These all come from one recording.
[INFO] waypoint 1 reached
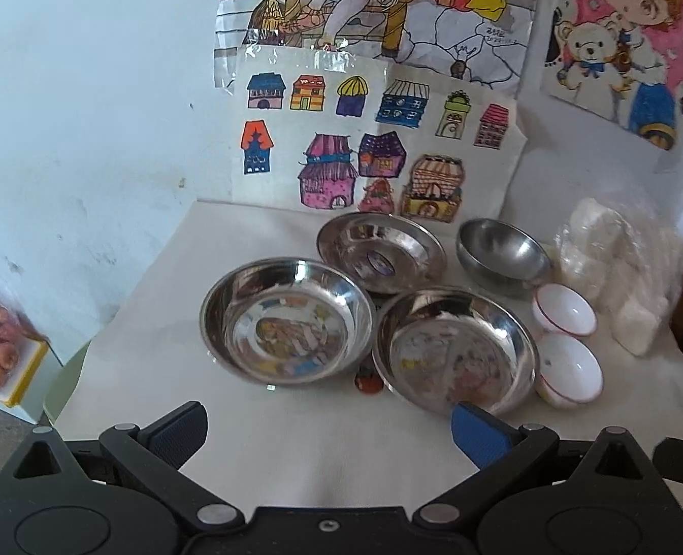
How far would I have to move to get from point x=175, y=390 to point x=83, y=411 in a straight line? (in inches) 3.7
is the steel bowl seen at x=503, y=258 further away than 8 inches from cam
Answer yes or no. yes
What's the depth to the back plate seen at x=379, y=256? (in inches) 19.3
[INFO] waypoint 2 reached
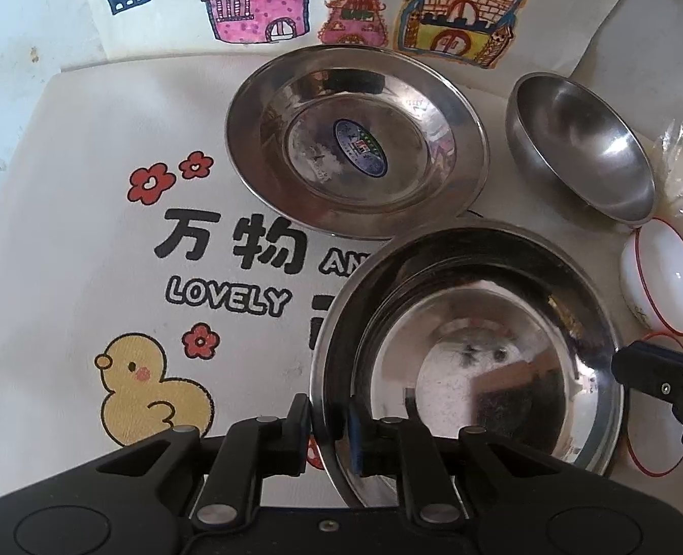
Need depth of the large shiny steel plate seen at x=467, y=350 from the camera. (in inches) 7.2
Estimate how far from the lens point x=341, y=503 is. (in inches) 6.5
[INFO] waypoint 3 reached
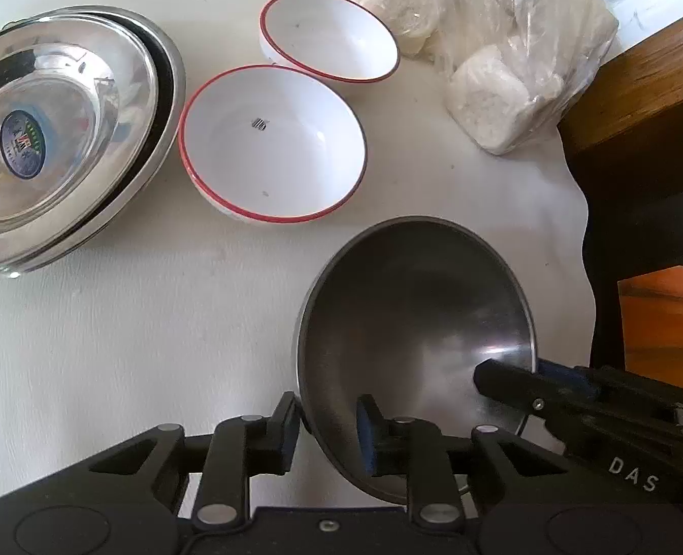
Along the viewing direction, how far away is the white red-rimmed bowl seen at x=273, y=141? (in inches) 8.2
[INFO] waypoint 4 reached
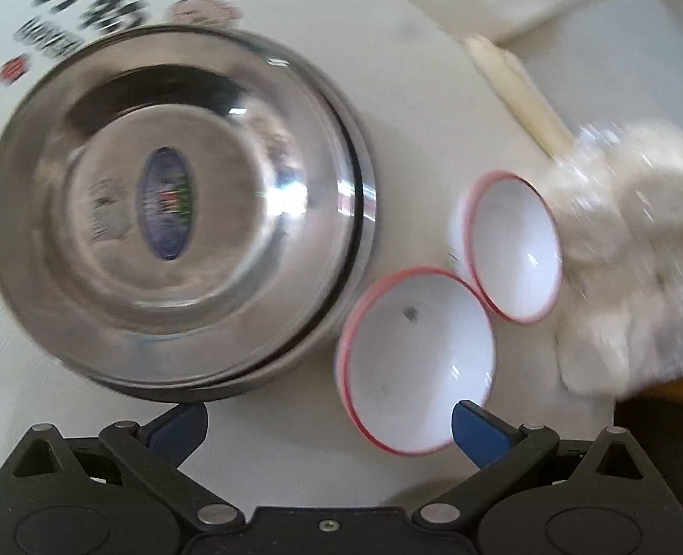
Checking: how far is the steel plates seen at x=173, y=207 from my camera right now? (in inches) 6.2
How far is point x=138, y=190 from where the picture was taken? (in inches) 6.0
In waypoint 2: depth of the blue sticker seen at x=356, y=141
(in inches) 9.5
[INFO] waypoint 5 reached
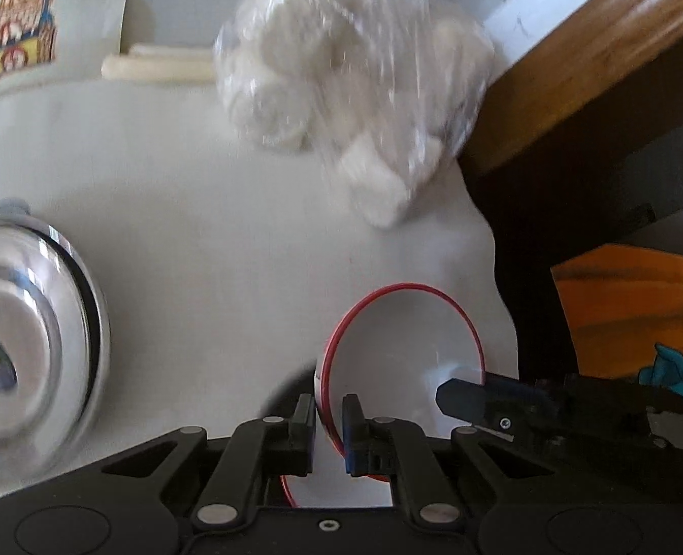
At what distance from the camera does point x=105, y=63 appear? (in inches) 9.4
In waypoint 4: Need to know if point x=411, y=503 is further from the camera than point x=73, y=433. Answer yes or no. yes
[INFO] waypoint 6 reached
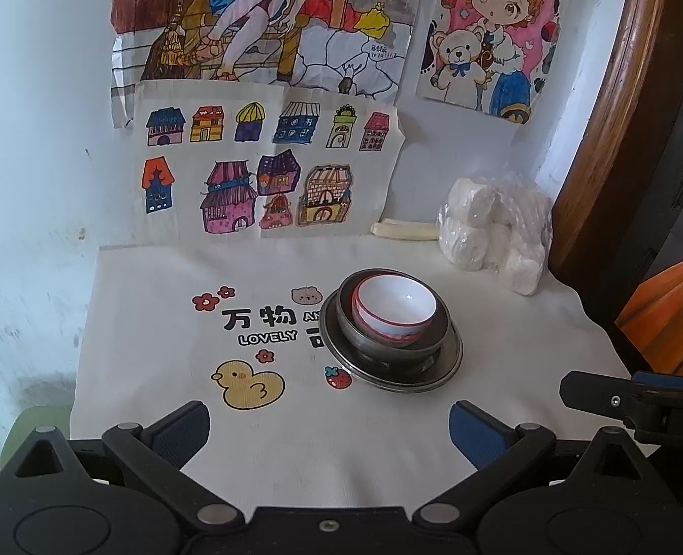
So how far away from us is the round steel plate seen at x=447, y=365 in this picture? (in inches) 15.9
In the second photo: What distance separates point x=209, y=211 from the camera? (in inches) 8.4
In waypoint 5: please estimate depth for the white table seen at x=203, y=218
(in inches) 10.1
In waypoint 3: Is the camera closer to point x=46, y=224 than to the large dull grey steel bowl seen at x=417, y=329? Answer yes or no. yes
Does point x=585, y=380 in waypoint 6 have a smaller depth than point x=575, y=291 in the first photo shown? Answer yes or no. yes
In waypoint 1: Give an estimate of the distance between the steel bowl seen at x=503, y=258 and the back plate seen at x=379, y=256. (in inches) 6.5
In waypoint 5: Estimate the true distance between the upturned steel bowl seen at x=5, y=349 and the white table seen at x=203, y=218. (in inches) 6.5
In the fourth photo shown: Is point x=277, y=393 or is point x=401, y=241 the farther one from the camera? point x=401, y=241
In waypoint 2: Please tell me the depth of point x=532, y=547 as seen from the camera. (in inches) 1.7
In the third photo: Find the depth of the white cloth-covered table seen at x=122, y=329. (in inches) 6.2
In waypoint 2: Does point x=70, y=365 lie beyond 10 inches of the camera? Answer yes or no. no
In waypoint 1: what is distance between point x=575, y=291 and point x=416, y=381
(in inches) 10.7
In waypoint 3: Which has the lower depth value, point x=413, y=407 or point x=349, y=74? point x=413, y=407
